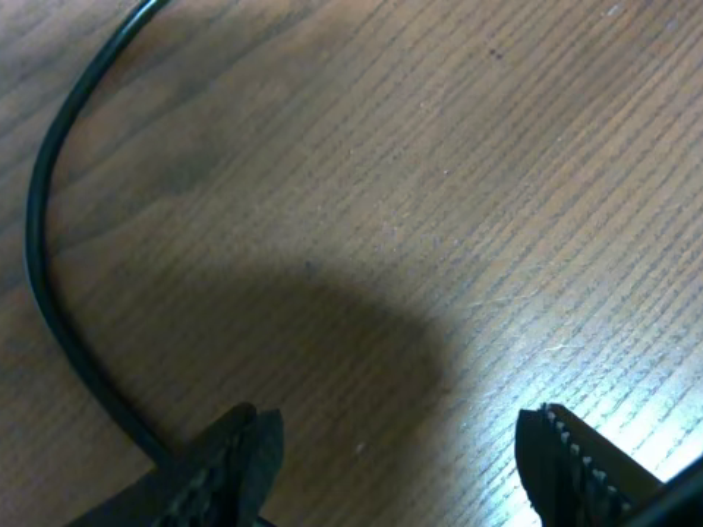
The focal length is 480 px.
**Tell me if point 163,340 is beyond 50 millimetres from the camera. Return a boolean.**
True

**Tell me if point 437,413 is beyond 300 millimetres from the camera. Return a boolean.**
False

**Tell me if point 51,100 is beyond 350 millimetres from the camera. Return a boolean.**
False

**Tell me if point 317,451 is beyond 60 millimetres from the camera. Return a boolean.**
True

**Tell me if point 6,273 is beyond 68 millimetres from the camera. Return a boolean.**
True

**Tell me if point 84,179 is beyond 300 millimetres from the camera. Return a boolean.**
False

